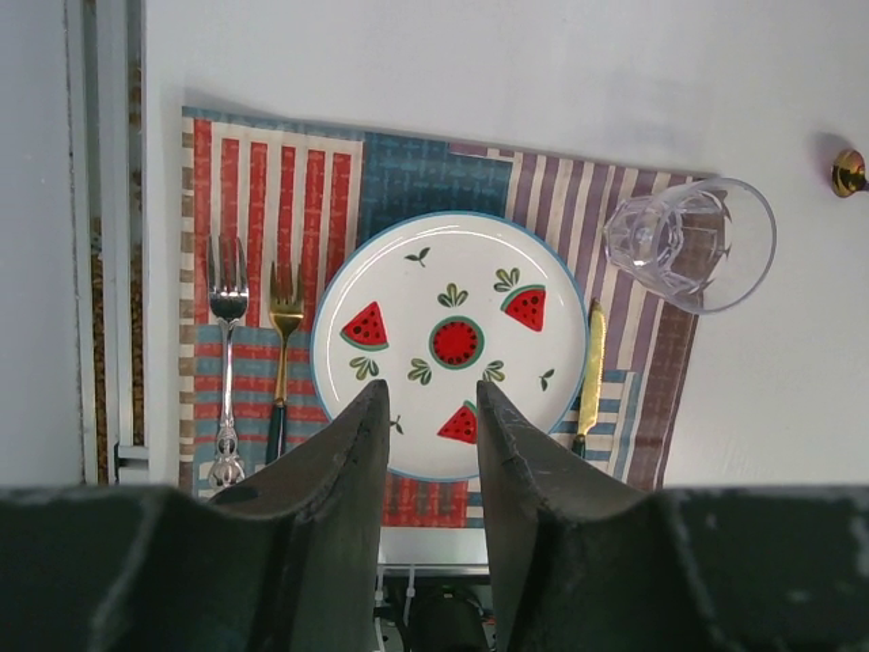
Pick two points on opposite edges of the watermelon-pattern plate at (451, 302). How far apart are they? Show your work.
Actual size ≈ 20.4 cm
Edge pixels: (327, 413), (567, 271)
Apparent size = √((567 − 327)² + (413 − 271)²) = 279 px
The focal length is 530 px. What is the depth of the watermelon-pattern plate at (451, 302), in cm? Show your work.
Depth = focal length × actual size / apparent size = 530 × 20.4 / 279 = 38.8 cm
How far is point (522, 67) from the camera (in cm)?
36.7
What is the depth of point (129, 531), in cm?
3.3
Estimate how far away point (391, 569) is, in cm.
45.2
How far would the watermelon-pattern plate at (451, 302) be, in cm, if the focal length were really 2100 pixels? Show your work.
Depth = focal length × actual size / apparent size = 2100 × 20.4 / 279 = 153.5 cm
